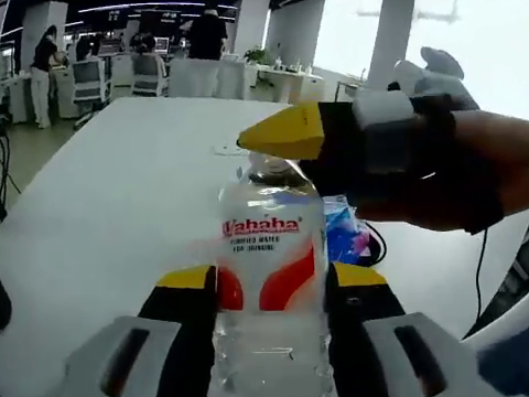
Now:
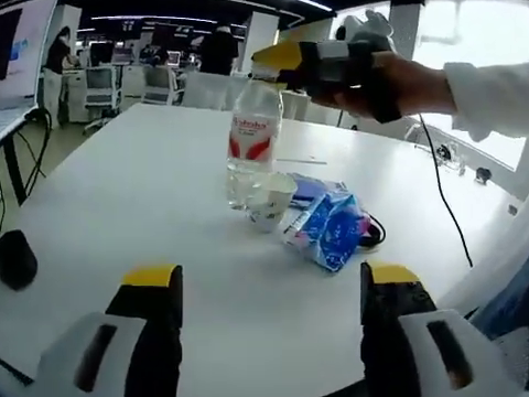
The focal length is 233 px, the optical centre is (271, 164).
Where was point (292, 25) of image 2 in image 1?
[284, 4]
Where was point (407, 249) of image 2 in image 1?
[411, 264]
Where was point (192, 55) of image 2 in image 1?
[182, 40]
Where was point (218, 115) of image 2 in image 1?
[208, 103]
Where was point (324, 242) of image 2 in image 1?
hidden
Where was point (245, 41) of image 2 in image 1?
[236, 22]
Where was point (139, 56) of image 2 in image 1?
[129, 44]
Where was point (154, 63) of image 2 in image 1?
[141, 51]
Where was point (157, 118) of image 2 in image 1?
[137, 113]
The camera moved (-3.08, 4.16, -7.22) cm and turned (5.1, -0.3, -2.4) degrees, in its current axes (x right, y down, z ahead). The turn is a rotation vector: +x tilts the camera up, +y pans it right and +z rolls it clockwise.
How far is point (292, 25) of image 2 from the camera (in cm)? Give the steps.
In image 1: (284, 4)
Lens distortion: too large to triangulate
Estimated depth ≈ 544.8 cm
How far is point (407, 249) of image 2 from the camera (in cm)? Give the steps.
In image 1: (411, 264)
Lens distortion: too large to triangulate
Estimated depth ≈ 36.7 cm
